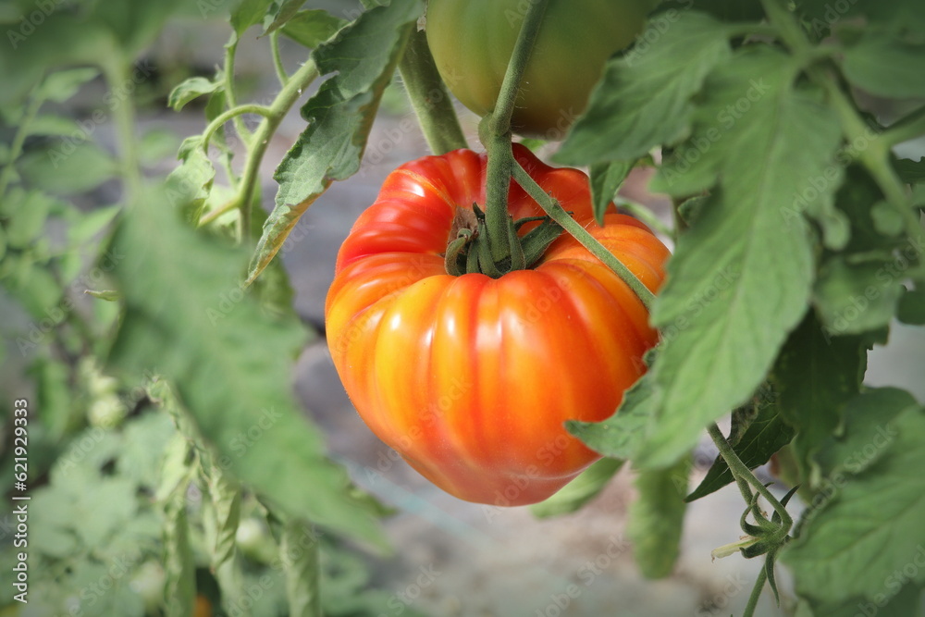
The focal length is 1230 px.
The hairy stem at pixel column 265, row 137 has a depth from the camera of 40.7cm.
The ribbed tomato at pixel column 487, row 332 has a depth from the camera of 35.7cm.
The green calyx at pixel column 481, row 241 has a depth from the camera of 38.1cm.
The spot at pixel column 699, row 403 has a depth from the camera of 25.6cm.
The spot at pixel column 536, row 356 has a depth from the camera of 35.0cm.
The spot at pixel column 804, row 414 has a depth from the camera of 29.6cm.
